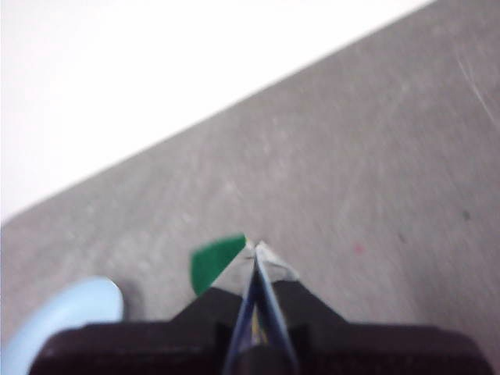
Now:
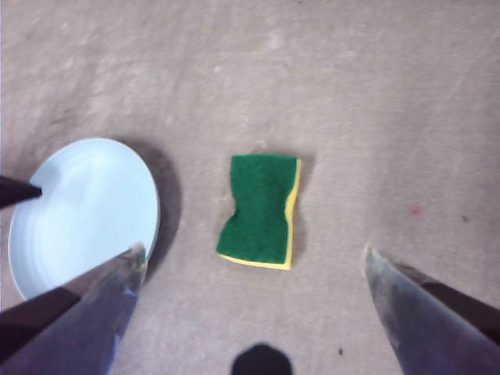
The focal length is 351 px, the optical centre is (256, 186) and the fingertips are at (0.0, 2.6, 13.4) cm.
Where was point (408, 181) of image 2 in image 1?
[347, 231]
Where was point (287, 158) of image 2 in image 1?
[237, 238]
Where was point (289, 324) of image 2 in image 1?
out of view
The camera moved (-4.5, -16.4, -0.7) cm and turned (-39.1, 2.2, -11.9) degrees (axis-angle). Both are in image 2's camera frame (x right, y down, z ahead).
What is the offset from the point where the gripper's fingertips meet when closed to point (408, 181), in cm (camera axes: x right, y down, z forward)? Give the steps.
In image 1: (347, 231)
Lens distortion: small
With the camera's turn undone = (347, 231) rotated by (39.1, -2.2, 11.9) degrees = (360, -7)
Parallax in y = -7 - 181 = -188 px
Pixels from centre = -7 - 186 = -193 px
Depth = (focal length * move down - pixels from centre * move ahead) / parallax = (351 * (-16.4) - (-193) * (-0.7)) / (-188) = (-5756.4 - 135.1) / (-188) = -5891.5 / (-188) = 31.3 cm
Right of the camera = (x - centre x) * depth / focal length = (408 - 256) * 31.3 / 351 = 13.6 cm
Down from the camera = (y - centre y) * depth / focal length = (181 - 186) * 31.3 / 351 = -0.4 cm
Offset = (right, down, depth) - fingertips = (13.6, -0.4, 31.3) - (0.0, 2.6, 13.4) = (13.6, -3.0, 17.9) cm
Is that point where the fingertips would close? no
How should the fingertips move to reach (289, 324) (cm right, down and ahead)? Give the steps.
In image 1: out of view, so can't triangulate
Depth by eye ~ 30.8 cm
Right of the camera = (x - centre x) * depth / focal length = (289 - 256) * 30.8 / 351 = 2.9 cm
Down from the camera = (y - centre y) * depth / focal length = (324 - 186) * 30.8 / 351 = 12.1 cm
Offset = (right, down, depth) - fingertips = (2.9, 12.1, 30.8) - (0.0, 2.6, 13.4) = (2.9, 9.5, 17.4) cm
Is that point where the fingertips would close? no
